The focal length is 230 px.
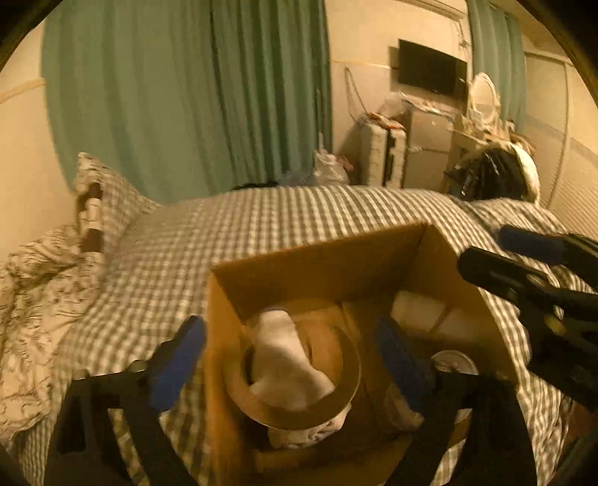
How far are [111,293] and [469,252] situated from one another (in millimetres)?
440

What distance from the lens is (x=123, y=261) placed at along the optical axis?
358mm

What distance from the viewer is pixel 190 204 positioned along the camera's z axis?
19.76 inches

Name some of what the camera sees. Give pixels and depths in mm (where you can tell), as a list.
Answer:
- black bag [486, 179]
- cardboard tape ring [299, 415]
- white cloth [284, 359]
- brown cardboard box [321, 261]: 209 mm

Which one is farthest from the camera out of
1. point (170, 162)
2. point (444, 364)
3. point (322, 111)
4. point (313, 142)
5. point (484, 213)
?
point (313, 142)

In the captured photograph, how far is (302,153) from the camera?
1.932 metres

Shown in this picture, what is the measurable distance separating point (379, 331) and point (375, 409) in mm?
137

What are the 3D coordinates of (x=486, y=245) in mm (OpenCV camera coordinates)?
(373, -19, 318)

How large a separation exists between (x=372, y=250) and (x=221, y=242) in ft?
0.837

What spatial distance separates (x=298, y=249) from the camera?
0.633 ft

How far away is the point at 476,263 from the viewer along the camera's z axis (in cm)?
9.0

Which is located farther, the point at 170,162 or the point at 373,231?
the point at 170,162

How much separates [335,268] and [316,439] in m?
0.154

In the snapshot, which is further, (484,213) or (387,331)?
(484,213)

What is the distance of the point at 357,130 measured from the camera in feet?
5.590

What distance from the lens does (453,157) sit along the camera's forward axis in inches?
55.53

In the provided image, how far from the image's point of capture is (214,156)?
153.4 centimetres

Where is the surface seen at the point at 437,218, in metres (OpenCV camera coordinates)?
(0.278, -0.072, 0.368)
